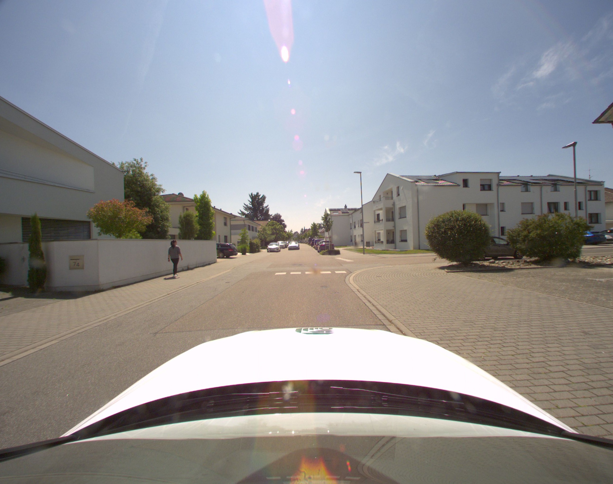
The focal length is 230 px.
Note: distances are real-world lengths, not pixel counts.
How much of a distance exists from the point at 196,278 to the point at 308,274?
5219mm

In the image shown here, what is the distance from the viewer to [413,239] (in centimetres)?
2594

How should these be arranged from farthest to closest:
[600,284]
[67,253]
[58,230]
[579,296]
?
[58,230] → [67,253] → [600,284] → [579,296]

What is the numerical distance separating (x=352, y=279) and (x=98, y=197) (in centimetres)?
1431

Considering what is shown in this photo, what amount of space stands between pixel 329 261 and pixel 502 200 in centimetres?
2540

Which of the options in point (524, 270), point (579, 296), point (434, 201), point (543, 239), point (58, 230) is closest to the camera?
point (579, 296)

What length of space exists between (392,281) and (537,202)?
3233cm

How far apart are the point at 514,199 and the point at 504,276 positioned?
27.3m

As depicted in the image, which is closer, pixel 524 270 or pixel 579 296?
pixel 579 296

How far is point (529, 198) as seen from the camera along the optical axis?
27.8 m

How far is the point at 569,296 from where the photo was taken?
204 inches

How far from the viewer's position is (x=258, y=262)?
1762 cm

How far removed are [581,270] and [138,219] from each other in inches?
730

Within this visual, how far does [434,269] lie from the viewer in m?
10.1

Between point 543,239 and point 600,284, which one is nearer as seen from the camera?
point 600,284

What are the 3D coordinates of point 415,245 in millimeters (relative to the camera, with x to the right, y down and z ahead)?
(11828, 543, 25910)

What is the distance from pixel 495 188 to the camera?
2723 centimetres

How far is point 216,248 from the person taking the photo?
18511mm

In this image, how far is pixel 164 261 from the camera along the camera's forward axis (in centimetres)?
1151

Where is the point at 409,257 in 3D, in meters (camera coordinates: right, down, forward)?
(7.40, 1.26, 17.23)

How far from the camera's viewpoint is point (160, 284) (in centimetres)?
894

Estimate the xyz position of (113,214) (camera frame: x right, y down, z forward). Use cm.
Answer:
(-915, -120, 1064)

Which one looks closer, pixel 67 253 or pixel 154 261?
pixel 67 253
